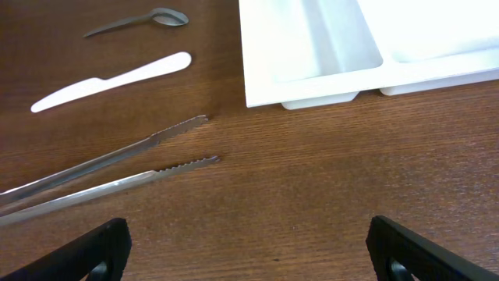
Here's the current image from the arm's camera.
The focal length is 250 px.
Centering the tool tip on the spoon calls for a sideways translation of 9.2 cm left.
Seen from the gripper's frame, the fingertips reach the white plastic knife near x=172, y=63 by moving 7.9 cm left, 3.0 cm up and 19.3 cm forward.
The forward offset of the spoon from the gripper's fingertips along the gripper's axis is 24.9 cm.
